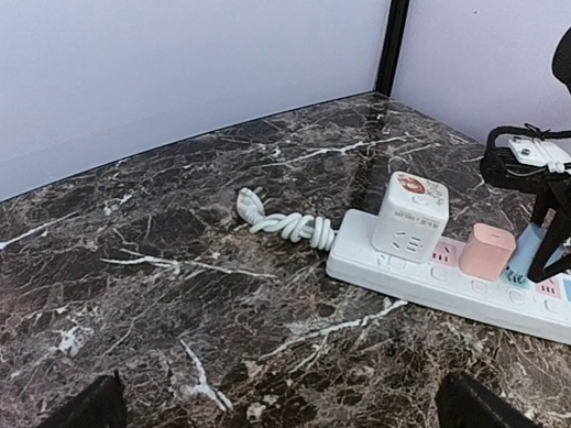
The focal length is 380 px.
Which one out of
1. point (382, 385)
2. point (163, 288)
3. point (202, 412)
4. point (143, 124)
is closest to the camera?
point (202, 412)

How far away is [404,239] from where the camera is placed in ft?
1.051

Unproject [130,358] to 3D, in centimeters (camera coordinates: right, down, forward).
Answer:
(-12.0, 11.3, 26.2)

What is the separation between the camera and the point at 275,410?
0.803ft

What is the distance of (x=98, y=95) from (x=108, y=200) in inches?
5.85

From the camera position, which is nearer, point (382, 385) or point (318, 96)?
point (382, 385)

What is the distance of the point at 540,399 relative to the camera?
250mm

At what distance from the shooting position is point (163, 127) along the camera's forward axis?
532mm

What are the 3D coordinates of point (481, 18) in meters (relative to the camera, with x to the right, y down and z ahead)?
(0.386, -0.378, 0.601)

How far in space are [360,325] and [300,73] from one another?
49.5 cm

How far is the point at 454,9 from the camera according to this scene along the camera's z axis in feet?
2.087

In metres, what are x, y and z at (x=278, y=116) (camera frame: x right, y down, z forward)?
(-0.011, -0.166, 0.627)

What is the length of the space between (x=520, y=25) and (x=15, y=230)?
0.852 metres

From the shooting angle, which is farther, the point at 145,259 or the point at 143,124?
the point at 143,124

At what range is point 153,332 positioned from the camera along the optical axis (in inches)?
11.17

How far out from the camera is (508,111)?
2.091 ft

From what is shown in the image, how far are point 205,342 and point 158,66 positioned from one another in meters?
0.376

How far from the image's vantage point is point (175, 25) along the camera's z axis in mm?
455

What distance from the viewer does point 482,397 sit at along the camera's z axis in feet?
0.246

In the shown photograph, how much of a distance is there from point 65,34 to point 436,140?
0.595 m

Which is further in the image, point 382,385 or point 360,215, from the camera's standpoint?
point 360,215

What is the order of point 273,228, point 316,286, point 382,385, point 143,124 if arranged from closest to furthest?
point 382,385 < point 316,286 < point 273,228 < point 143,124

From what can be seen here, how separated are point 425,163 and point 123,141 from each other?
44.8 centimetres
